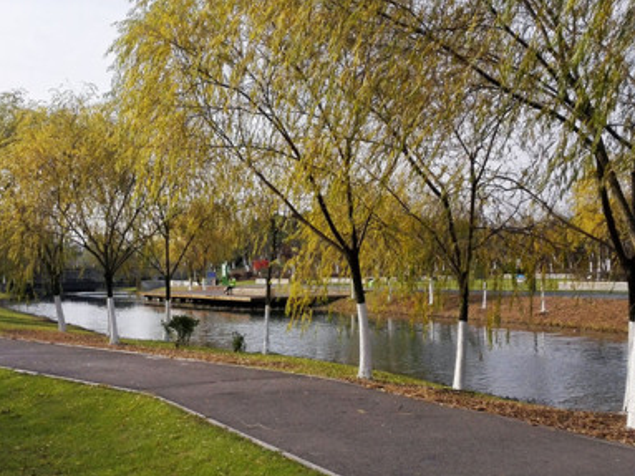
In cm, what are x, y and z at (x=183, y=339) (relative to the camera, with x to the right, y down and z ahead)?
(-407, 307, 2128)

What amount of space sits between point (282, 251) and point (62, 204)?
1174 centimetres

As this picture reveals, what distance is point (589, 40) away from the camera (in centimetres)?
715

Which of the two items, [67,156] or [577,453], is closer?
[577,453]

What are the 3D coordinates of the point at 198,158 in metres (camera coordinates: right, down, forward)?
(-2.18, -1.45, 12.80)

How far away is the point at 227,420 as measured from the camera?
9.20 meters

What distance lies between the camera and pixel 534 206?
1233 cm

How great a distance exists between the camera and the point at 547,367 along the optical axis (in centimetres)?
2212

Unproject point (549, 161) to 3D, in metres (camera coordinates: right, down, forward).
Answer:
(2.52, -0.83, 7.97)

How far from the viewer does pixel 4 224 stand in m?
20.7

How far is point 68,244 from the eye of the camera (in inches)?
969

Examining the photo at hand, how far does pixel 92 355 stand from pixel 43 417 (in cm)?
553

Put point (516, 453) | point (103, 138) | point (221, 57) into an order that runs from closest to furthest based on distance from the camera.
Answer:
point (516, 453) < point (221, 57) < point (103, 138)

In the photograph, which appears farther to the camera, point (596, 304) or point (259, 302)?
point (259, 302)

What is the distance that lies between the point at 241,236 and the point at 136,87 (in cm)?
585

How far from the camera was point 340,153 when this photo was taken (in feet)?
37.7

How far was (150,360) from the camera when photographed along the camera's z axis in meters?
15.1

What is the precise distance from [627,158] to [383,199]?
532cm

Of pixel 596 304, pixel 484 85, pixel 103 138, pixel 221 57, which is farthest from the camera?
pixel 596 304

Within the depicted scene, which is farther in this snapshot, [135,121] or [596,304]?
[596,304]

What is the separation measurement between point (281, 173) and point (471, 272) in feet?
14.0

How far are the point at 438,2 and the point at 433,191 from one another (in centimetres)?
462

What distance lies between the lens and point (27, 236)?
827 inches
